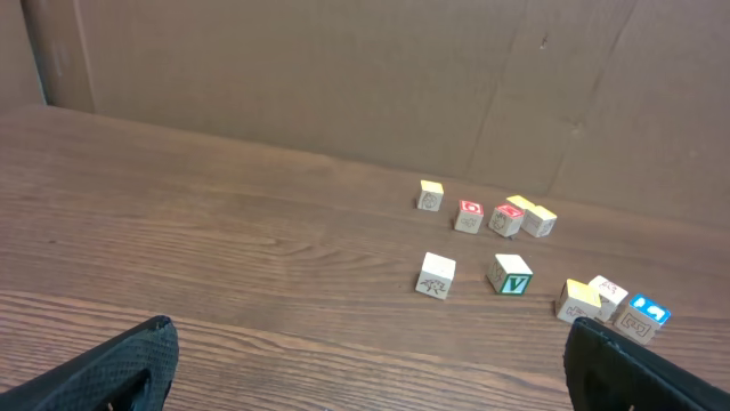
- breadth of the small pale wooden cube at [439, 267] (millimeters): 30
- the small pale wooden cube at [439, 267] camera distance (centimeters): 35.4
